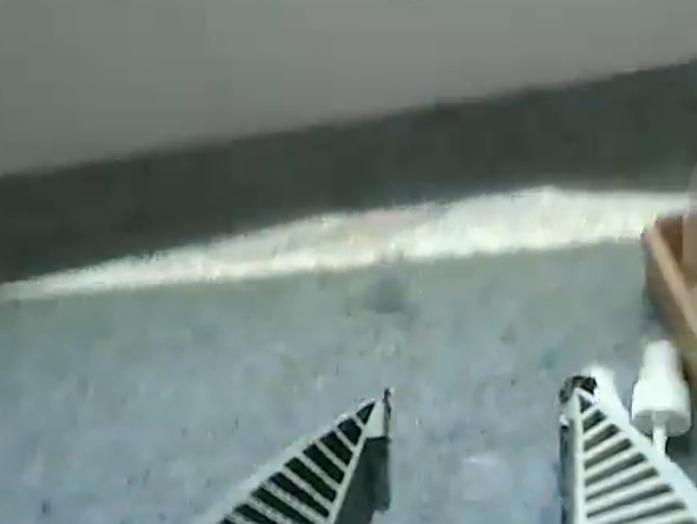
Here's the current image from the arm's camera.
what depth is the spot at 208,156 at
In centimetres, please. Number only.
50.7

depth of the spot at 11,15 relative to the spot at 412,373, how much more
In centimetres, please. Number only.
12.7

Does the camera see the spot at 556,423 from a shorter distance than the spot at 618,26? Answer yes or no.
Yes.

Is the spot at 408,132 more remote from the camera than the spot at 253,288? Answer yes or no.
Yes.

Tell me the distance between the spot at 408,132 and the spot at 412,373. In centimetres, please. Number only.
19.0

Distance from the spot at 253,288 to the spot at 556,423? In centimetres, please. Number only.
18.7

The spot at 618,26 to the spot at 11,15, how far? In centimetres, please. Number only.
36.9

